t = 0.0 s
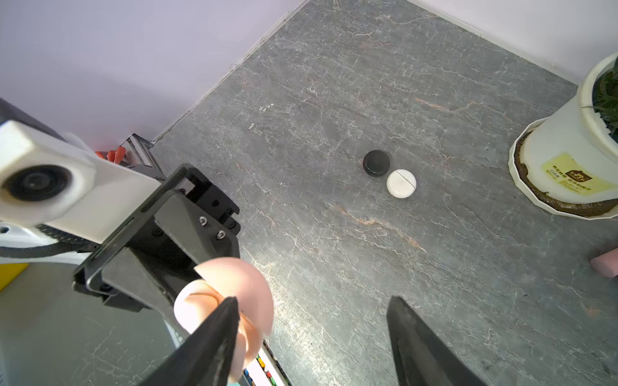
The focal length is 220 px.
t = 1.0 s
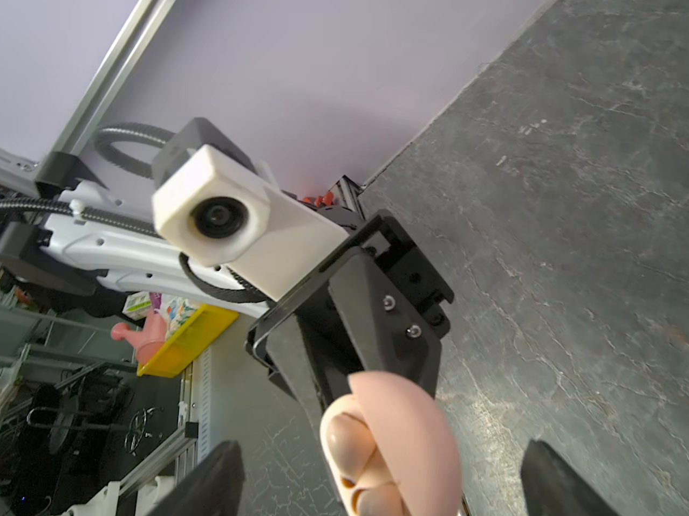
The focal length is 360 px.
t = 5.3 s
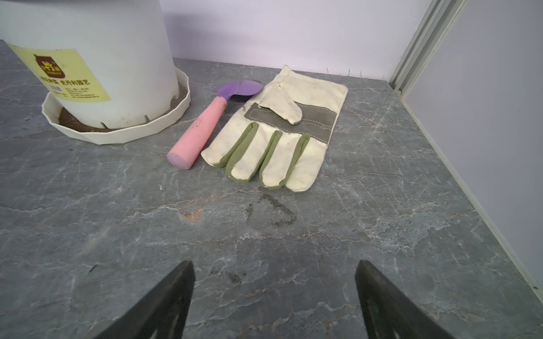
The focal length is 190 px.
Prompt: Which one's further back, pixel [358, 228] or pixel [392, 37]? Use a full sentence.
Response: Of the pair pixel [358, 228] and pixel [392, 37], the one farther out is pixel [392, 37].

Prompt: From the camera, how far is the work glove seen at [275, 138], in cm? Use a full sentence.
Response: From the viewpoint of this photo, the work glove seen at [275, 138] is 23.9 cm away.

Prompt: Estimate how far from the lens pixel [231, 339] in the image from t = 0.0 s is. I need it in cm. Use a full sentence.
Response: Seen from the camera, pixel [231, 339] in the image from t = 0.0 s lies at a depth of 8.9 cm.

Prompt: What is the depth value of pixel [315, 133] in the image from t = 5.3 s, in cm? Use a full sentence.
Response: Pixel [315, 133] in the image from t = 5.3 s sits 25.1 cm from the camera.

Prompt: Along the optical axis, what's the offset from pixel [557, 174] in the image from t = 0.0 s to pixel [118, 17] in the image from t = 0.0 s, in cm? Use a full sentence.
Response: The front-to-back separation from pixel [557, 174] in the image from t = 0.0 s back to pixel [118, 17] in the image from t = 0.0 s is 9.8 cm.

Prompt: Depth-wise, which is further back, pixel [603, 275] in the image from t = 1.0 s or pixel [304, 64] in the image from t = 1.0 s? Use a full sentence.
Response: In terms of distance to the camera, between pixel [603, 275] in the image from t = 1.0 s and pixel [304, 64] in the image from t = 1.0 s the larger belongs to pixel [304, 64] in the image from t = 1.0 s.

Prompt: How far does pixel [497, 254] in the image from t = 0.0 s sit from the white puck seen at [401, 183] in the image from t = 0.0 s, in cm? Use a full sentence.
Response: From the white puck seen at [401, 183] in the image from t = 0.0 s to pixel [497, 254] in the image from t = 0.0 s it is 17.9 cm.

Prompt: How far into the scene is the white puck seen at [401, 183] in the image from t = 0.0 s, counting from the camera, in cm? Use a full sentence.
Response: From the lens, the white puck seen at [401, 183] in the image from t = 0.0 s is about 38.7 cm away.

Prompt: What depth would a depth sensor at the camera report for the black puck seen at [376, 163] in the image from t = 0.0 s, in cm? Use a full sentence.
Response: Measured from the camera, the black puck seen at [376, 163] in the image from t = 0.0 s is 41.0 cm away.

